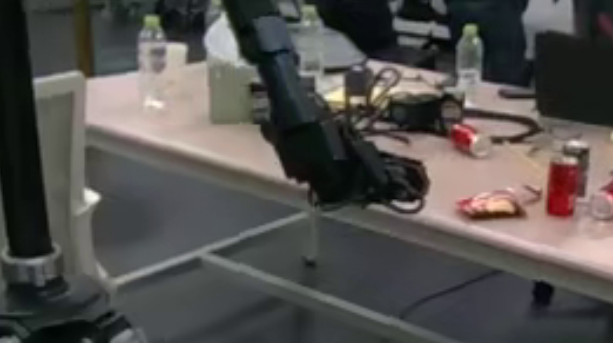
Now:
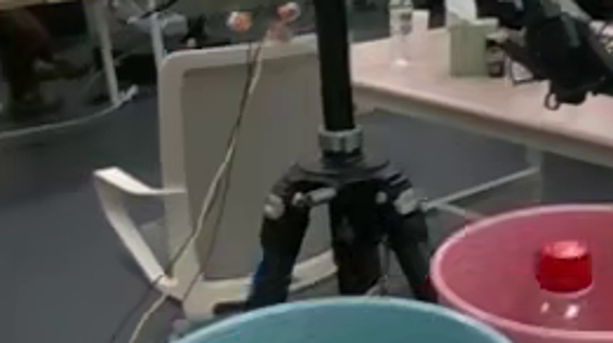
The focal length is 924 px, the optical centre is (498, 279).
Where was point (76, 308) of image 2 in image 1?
out of view
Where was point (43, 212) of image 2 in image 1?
out of view
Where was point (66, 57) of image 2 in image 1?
out of view
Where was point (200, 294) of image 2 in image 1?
out of view
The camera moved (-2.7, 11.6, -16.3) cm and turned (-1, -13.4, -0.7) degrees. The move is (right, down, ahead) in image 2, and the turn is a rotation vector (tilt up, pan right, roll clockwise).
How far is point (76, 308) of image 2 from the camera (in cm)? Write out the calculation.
In image 1: out of view, so can't triangulate
Depth: about 292.2 cm
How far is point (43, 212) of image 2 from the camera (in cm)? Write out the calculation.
In image 1: out of view, so can't triangulate
Depth: about 377.0 cm
